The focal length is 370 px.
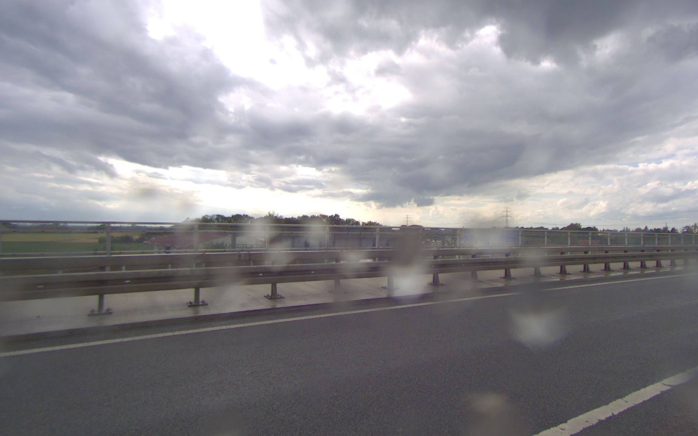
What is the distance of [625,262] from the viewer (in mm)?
14621

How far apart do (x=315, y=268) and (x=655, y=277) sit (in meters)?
10.4

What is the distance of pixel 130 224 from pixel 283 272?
4.29 meters

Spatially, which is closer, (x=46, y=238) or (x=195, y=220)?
(x=46, y=238)

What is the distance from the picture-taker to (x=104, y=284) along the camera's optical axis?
17.4ft

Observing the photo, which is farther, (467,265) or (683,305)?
(467,265)

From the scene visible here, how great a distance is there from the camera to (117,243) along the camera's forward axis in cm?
840

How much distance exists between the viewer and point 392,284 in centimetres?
808

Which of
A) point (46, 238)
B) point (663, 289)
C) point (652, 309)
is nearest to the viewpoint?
point (652, 309)

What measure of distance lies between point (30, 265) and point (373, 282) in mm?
5840

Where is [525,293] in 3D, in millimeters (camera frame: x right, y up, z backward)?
(3832, -1568, -7973)

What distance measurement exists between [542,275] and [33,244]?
12027 millimetres

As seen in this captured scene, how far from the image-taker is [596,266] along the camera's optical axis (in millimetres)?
12841

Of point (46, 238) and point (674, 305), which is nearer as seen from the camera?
point (674, 305)

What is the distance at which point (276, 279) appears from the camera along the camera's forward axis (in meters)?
6.58

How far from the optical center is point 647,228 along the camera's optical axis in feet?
70.7

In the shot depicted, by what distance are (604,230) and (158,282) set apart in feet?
69.5

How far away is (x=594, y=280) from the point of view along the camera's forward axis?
32.4 ft

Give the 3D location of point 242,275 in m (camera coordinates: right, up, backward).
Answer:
(-1.83, -0.95, -6.36)

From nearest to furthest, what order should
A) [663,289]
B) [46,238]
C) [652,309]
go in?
[652,309]
[46,238]
[663,289]

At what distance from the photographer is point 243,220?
9.78 metres

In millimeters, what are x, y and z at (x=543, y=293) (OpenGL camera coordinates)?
(4090, -1531, -7724)

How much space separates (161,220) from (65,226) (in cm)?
181
